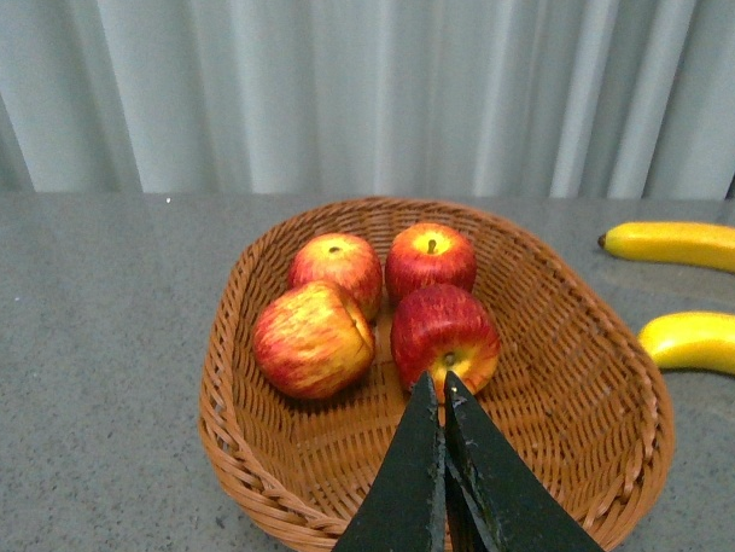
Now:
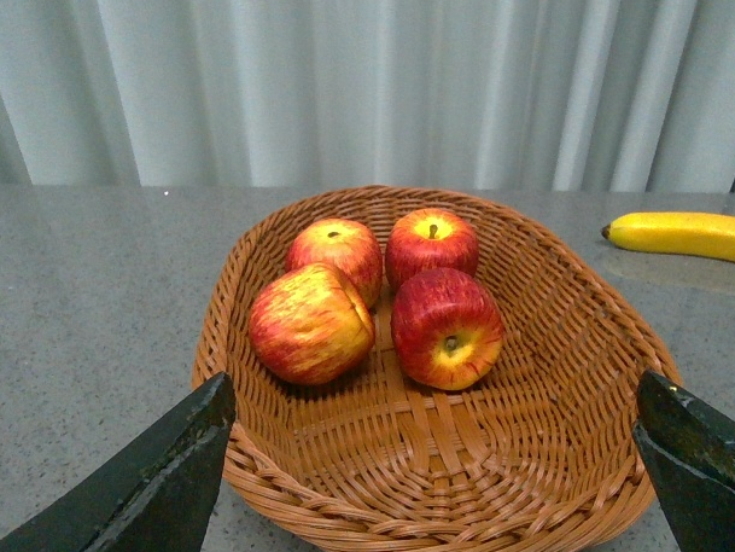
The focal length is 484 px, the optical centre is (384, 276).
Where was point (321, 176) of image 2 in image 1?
[321, 182]
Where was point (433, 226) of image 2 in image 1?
[432, 241]
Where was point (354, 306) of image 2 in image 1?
[355, 323]
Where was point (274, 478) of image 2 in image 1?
[280, 498]
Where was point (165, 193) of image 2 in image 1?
[167, 201]
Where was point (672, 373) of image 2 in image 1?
[662, 391]
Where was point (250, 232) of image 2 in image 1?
[253, 246]
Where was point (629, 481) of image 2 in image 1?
[617, 500]
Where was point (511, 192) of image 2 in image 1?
[509, 199]
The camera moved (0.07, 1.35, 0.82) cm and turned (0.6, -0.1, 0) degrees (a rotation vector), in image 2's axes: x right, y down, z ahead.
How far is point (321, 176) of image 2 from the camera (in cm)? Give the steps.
Match in image 1: (321, 182)
Lens distortion: small
Corrected for the turn = (321, 182) rotated by (-0.6, 0.1, 0) degrees = (322, 187)
Shift in y = 187 - 176 = 11 px
Pixels from centre = 187 - 276 = -89 px
Depth = (focal length * move down - pixels from centre * move ahead) / shift = (484 * 1.35 - (-89) * 0.82) / 11 = (653.4 - (-72.98)) / 11 = 726.38 / 11 = 66.0 cm
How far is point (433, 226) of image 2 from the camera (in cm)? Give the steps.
Match in image 1: (432, 241)
Lens distortion: small
Corrected for the turn = (432, 241) rotated by (-0.6, 0.1, 0) degrees = (433, 246)
Shift in y = 246 - 226 = 20 px
Pixels from centre = 246 - 276 = -30 px
Depth = (focal length * move down - pixels from centre * move ahead) / shift = (484 * 1.35 - (-30) * 0.82) / 20 = (653.4 - (-24.6)) / 20 = 678 / 20 = 33.9 cm
